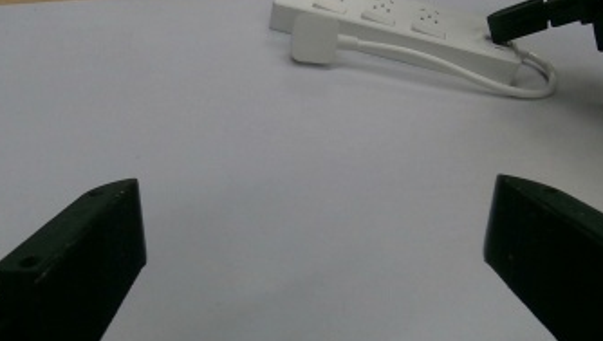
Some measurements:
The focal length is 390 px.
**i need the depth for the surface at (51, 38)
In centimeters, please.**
The surface at (51, 38) sits about 30.1 centimeters away.

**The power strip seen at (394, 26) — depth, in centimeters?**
Roughly 34.1 centimeters from the viewpoint.

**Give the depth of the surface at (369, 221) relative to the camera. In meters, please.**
0.214 meters.

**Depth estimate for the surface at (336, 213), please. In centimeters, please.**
Somewhere near 21.5 centimeters.

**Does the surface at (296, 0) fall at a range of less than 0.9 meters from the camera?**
Yep

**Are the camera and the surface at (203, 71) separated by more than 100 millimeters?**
Yep

